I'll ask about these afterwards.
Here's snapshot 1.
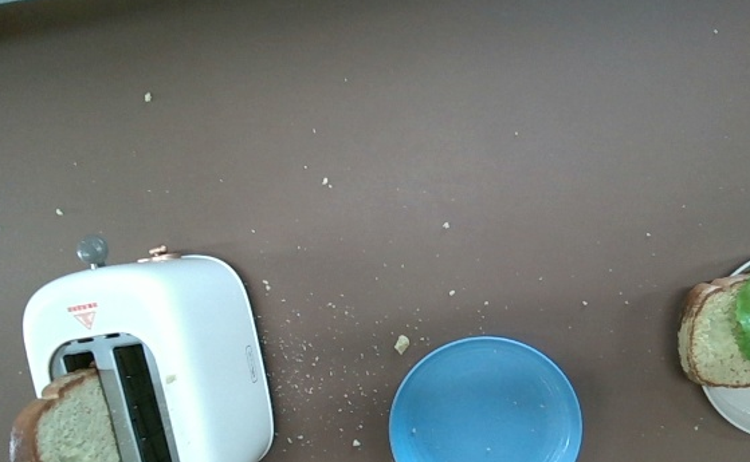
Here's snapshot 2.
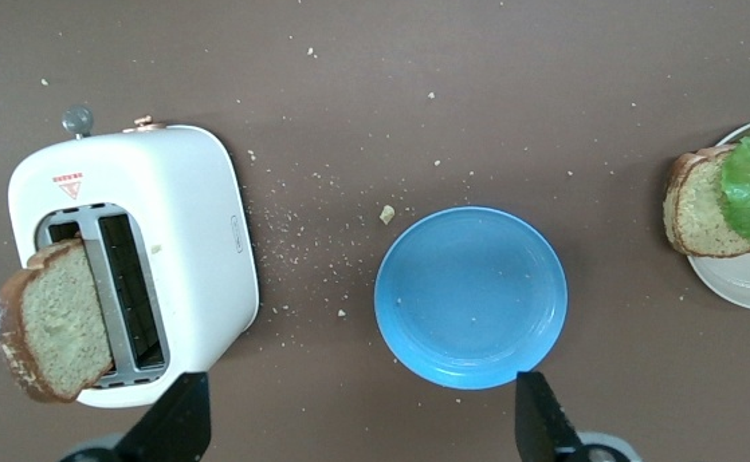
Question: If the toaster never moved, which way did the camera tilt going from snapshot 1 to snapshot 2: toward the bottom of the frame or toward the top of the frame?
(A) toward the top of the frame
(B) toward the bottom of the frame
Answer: B

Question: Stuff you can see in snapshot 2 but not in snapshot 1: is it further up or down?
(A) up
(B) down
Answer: B

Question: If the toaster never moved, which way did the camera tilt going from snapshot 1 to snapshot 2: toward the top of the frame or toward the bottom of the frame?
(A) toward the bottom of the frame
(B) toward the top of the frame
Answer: A

